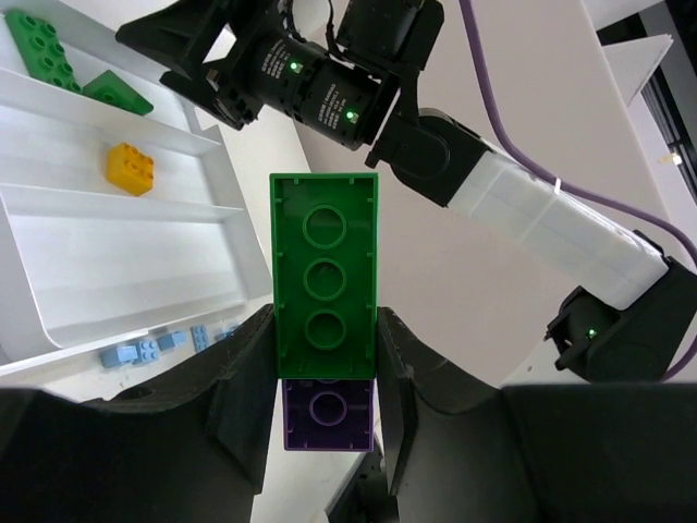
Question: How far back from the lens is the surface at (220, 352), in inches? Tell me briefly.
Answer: The estimated depth of the surface at (220, 352) from the camera is 3.9 inches.

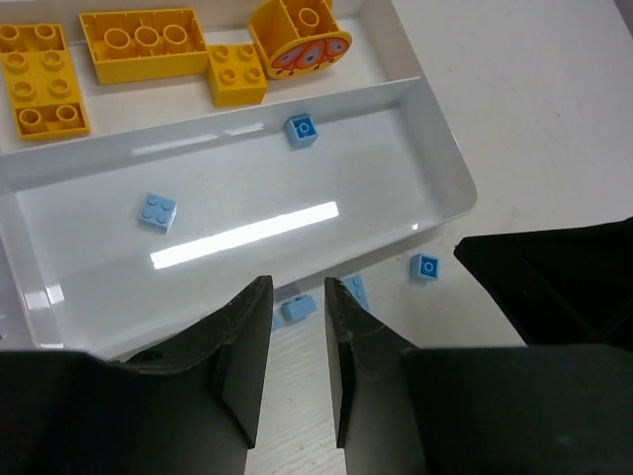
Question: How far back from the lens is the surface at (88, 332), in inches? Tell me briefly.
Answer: The estimated depth of the surface at (88, 332) from the camera is 7.8 inches.

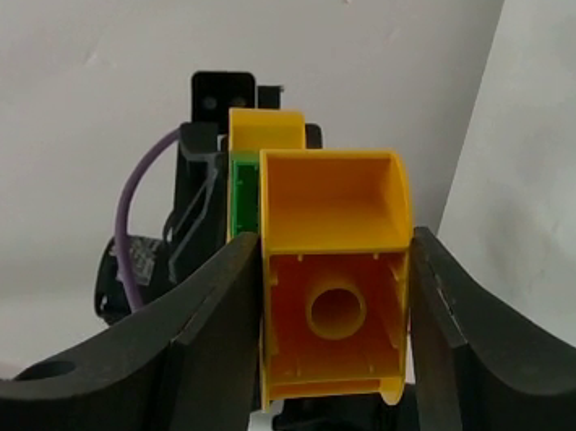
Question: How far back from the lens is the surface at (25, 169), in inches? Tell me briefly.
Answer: The estimated depth of the surface at (25, 169) from the camera is 30.4 inches.

